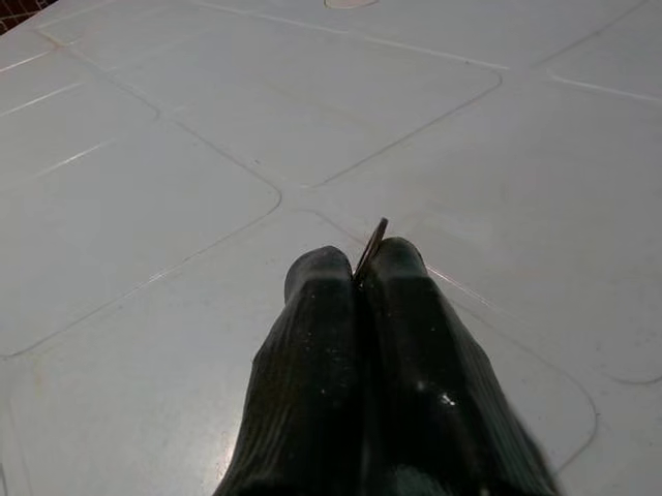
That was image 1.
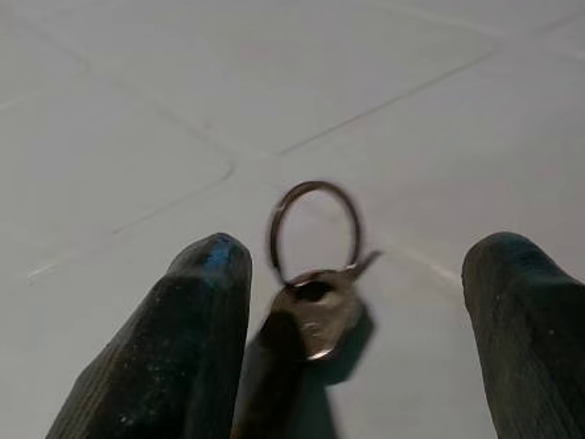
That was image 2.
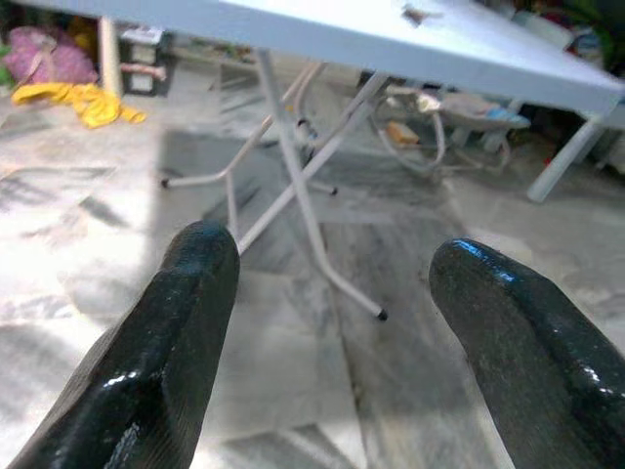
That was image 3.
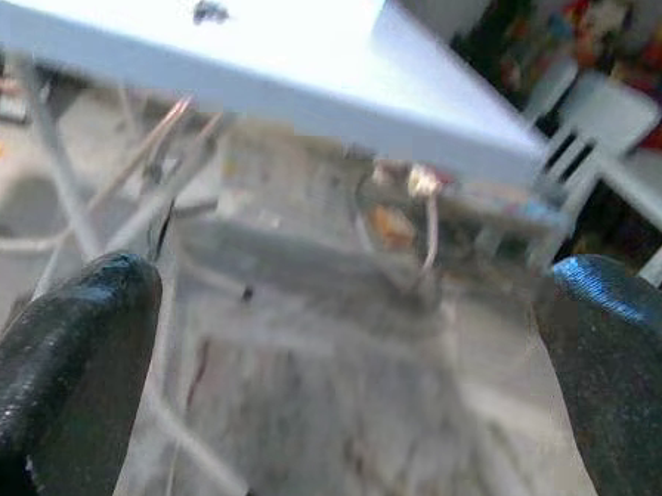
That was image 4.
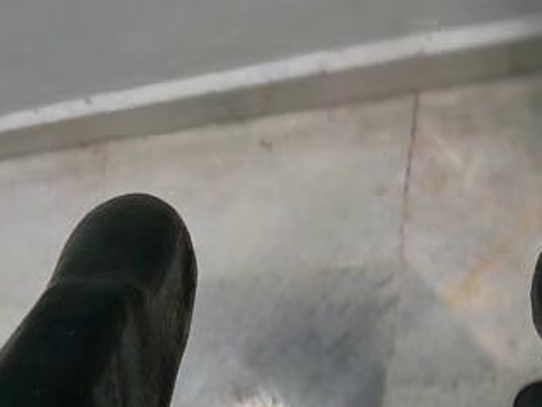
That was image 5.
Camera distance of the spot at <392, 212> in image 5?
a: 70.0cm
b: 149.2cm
a
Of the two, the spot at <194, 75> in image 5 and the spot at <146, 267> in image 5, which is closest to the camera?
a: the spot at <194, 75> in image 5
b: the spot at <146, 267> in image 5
b
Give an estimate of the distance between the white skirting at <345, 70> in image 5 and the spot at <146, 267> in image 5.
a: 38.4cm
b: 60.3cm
b
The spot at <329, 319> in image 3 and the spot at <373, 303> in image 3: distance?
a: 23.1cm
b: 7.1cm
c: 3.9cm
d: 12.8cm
d
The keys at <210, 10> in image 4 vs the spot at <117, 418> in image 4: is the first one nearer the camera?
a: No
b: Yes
a
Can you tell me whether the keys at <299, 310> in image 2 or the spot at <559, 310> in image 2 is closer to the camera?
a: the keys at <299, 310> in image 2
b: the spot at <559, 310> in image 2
b
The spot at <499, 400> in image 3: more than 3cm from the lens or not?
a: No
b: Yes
b
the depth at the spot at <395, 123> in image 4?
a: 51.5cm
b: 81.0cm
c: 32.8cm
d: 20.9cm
a
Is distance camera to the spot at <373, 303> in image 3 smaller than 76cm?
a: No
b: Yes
a
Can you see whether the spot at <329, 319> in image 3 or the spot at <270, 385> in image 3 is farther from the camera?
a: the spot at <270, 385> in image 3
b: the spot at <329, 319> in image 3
b
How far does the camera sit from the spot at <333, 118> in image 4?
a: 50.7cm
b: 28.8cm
a
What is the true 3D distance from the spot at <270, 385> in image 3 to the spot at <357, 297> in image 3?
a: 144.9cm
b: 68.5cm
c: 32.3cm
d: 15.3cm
c
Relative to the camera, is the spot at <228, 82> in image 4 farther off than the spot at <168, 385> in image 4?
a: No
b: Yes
a
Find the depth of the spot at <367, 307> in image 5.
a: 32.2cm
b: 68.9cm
b
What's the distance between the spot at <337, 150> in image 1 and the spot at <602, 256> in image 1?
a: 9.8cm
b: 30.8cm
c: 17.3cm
a
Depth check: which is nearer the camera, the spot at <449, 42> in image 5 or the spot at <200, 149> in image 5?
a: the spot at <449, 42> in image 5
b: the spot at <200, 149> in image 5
a
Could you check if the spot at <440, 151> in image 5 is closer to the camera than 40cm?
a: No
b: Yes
a
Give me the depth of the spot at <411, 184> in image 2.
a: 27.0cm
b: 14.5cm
b
